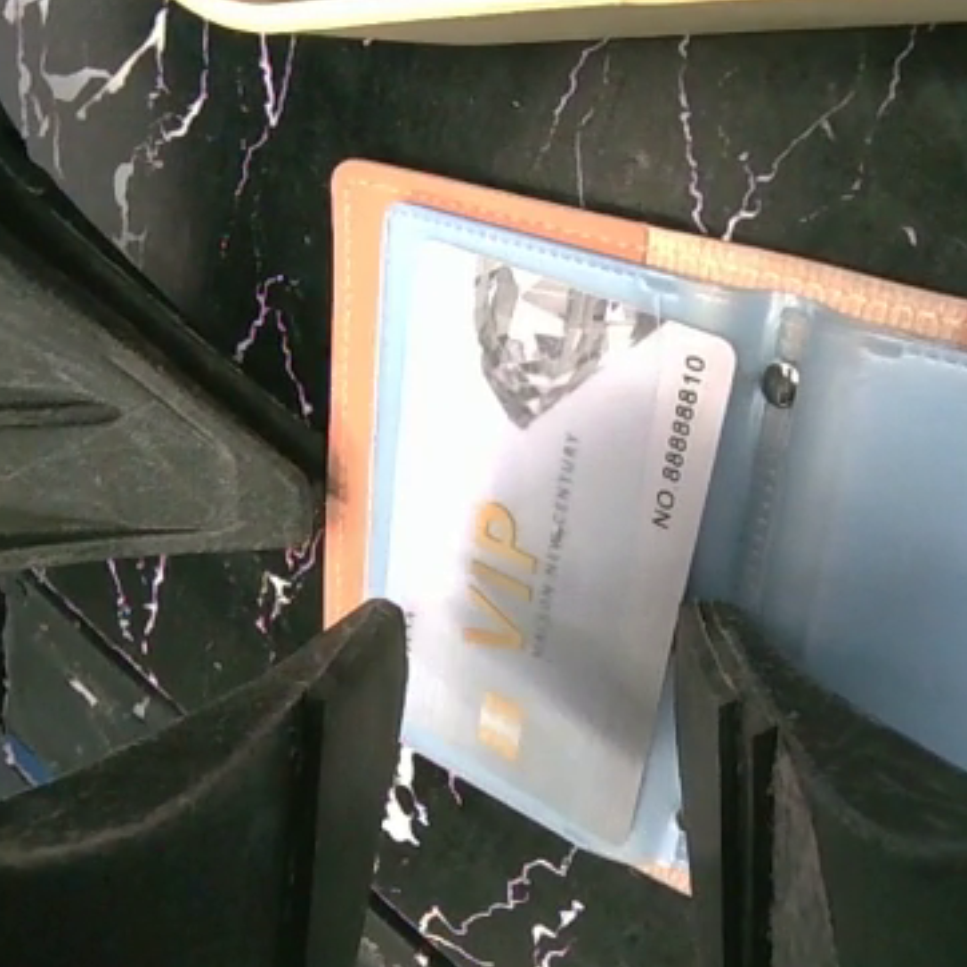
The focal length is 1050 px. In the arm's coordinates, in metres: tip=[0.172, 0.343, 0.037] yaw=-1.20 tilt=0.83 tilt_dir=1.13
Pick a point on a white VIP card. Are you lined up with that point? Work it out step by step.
White VIP card: at (559, 410)
Spot straight below the gripper: (583, 592)
Error right in the picture ≈ -0.004 m
Error up in the picture ≈ 0.027 m
Picture right, in the arm's axes = (cos(yaw), sin(yaw)) = (cos(-1.20), sin(-1.20)) = (0.362, -0.932)
Picture up, in the arm's axes = (-sin(yaw), cos(yaw)) = (0.932, 0.362)
Move = error right · picture right + error up · picture up = -0.004 · (0.362, -0.932) + 0.027 · (0.932, 0.362) = (0.024, 0.014) m
Target = tip + move = (0.172, 0.343) + (0.024, 0.014) = (0.196, 0.357) m
Distance to move = √(0.024² + 0.014²) = 0.028 m
Lined up (within 0.02 m)? 0.028 ≥ 0.02, so no
